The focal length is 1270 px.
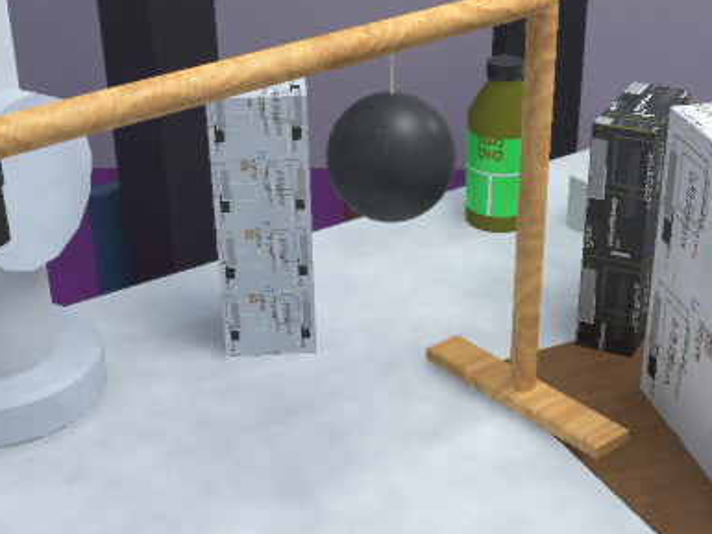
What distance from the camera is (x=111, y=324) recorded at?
3.148 ft

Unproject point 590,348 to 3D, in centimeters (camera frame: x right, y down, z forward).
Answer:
(16.9, 5.9, 90.9)

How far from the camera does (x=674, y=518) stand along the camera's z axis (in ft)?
2.414

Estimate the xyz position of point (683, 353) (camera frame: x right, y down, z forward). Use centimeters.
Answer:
(20.4, 5.4, 78.7)

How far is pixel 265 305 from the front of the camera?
35.27 inches

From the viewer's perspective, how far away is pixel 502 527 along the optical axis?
736 millimetres

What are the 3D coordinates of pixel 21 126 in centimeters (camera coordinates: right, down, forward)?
(-14.0, -5.9, 54.1)

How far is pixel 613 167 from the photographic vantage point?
2.763 feet

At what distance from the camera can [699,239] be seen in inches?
29.44

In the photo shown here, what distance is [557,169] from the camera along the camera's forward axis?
1210mm

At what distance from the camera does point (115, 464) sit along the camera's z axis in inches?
31.48

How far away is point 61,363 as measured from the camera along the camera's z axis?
0.843 m
